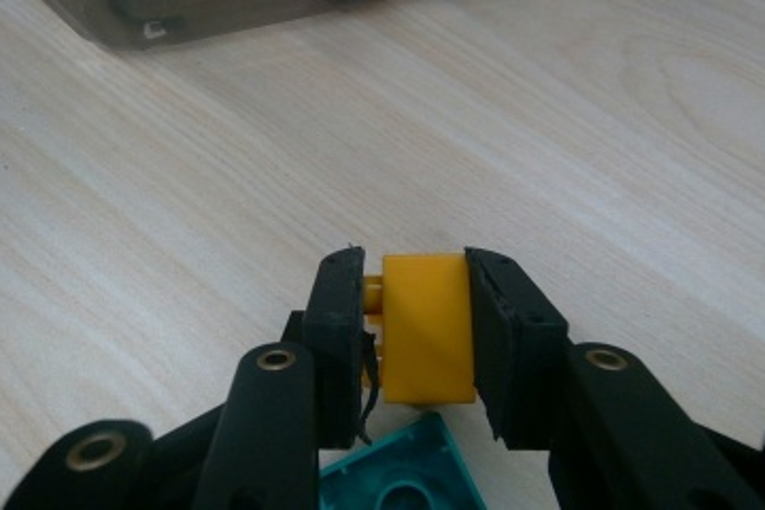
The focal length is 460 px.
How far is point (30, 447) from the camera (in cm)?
12.5
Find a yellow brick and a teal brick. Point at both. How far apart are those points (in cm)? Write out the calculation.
Yellow brick: at (428, 324), depth ≈ 9.2 cm
Teal brick: at (404, 472), depth ≈ 10.0 cm
Offset in the image plane ≈ 3.4 cm
Depth offset = 10.0 - 9.2 = 0.8 cm
Distance = √(offset in the image plane² + depth offset²) = √(3.4² + 0.8²) = 3.5 cm
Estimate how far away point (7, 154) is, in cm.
15.1
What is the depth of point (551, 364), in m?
0.072
